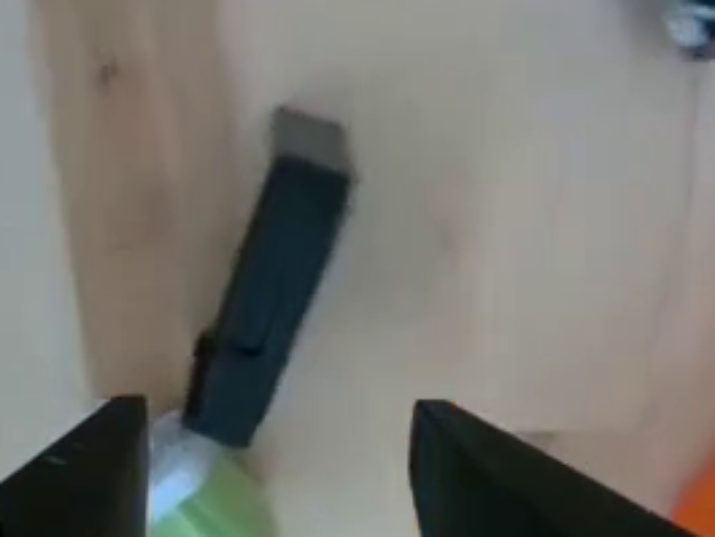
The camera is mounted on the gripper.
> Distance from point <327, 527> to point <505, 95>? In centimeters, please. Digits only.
11.7
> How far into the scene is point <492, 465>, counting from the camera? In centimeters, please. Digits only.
8.8
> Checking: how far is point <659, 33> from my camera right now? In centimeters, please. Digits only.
18.7
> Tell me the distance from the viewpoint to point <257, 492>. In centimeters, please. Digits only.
21.4
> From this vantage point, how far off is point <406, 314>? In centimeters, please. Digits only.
20.7
